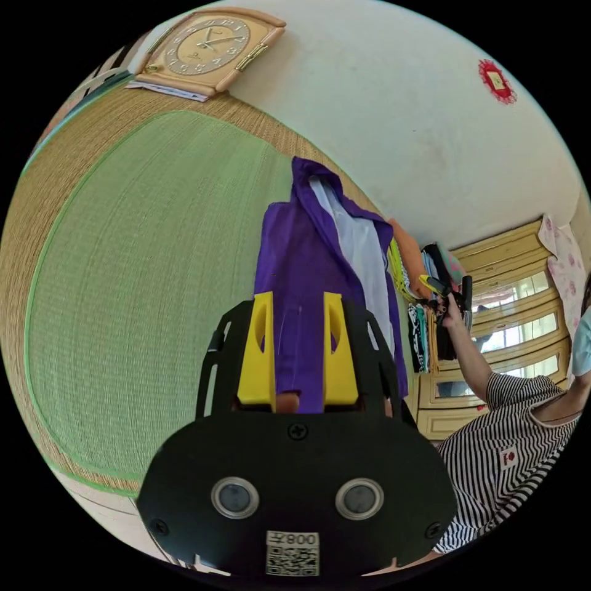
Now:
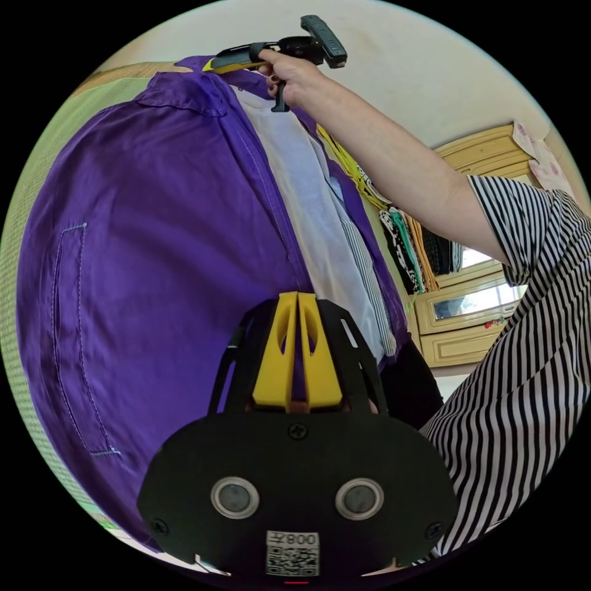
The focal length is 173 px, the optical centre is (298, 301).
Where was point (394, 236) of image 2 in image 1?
[415, 327]
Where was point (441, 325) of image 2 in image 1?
[438, 403]
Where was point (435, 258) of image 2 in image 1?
[444, 347]
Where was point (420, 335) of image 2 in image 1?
[419, 408]
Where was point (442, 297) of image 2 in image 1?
[445, 378]
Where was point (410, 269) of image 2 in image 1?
[420, 354]
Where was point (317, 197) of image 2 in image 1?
[378, 312]
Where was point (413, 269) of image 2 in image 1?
[422, 354]
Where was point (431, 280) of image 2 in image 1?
[434, 364]
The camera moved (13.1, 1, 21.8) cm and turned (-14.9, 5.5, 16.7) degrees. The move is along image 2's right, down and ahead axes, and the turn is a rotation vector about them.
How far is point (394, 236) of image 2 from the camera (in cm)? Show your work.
In image 1: (415, 327)
Lens distortion: too large to triangulate
Estimated depth ≈ 54.0 cm
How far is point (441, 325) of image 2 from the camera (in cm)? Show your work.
In image 1: (438, 403)
Lens distortion: too large to triangulate
Estimated depth ≈ 107.3 cm
